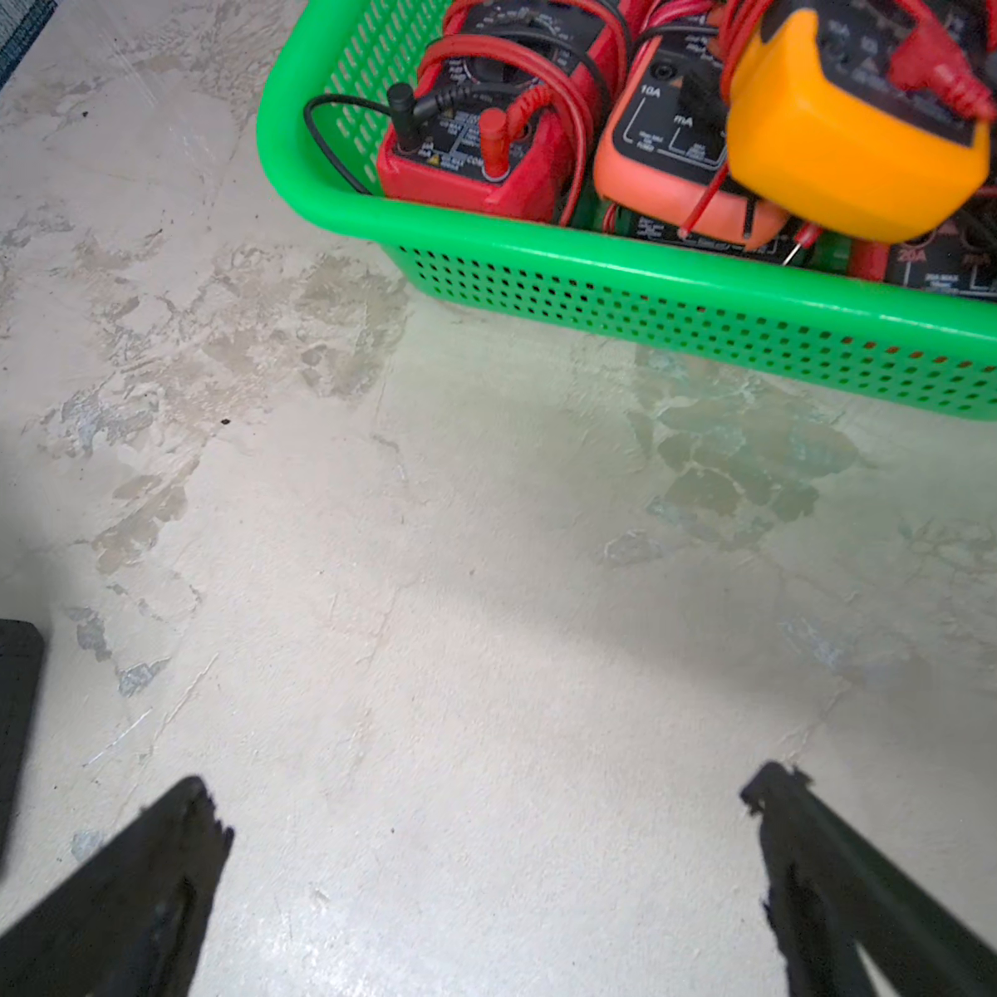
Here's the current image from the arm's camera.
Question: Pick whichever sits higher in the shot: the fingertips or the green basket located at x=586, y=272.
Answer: The green basket located at x=586, y=272.

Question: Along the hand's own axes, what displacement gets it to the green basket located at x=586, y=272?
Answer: 1.3in to the right, 2.6in up, 5.4in forward.

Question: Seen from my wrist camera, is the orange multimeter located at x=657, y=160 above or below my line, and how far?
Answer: 3.9in up.

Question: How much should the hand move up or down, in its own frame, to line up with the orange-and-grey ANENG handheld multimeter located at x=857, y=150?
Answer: 3.8in up.

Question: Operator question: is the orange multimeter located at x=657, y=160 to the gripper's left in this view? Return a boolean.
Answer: False

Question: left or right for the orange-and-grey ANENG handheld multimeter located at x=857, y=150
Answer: Right.

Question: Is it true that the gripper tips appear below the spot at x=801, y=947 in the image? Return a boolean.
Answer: False.

